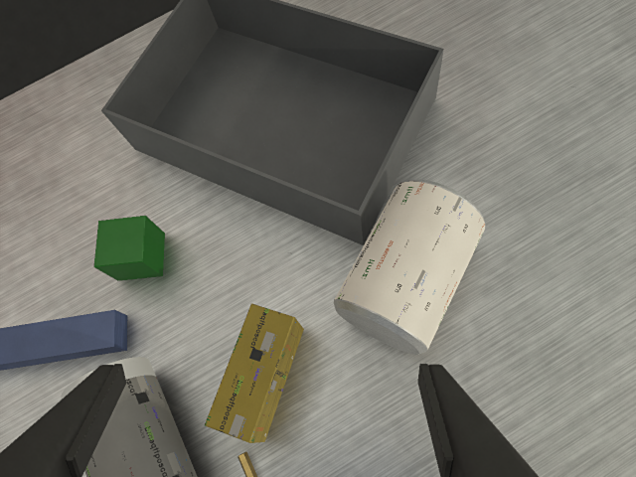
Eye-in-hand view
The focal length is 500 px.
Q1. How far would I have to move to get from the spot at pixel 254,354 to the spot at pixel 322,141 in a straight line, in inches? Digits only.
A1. 8.1

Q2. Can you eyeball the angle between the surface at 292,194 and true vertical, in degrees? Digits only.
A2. 0

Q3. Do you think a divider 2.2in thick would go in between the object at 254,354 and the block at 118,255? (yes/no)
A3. Yes

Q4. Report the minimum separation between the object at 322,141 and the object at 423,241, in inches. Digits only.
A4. 0.3

